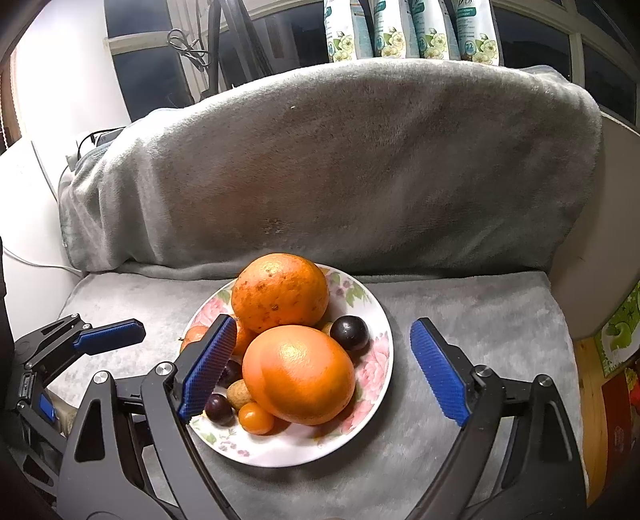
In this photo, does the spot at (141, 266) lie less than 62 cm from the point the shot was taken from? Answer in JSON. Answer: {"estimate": true}
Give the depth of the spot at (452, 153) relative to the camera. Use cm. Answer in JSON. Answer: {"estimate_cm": 14.6}
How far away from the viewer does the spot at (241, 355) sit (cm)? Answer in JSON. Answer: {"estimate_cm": 18.4}
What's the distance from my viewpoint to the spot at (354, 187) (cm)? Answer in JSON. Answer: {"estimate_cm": 18.4}
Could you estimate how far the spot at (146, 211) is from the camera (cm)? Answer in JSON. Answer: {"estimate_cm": 24.1}
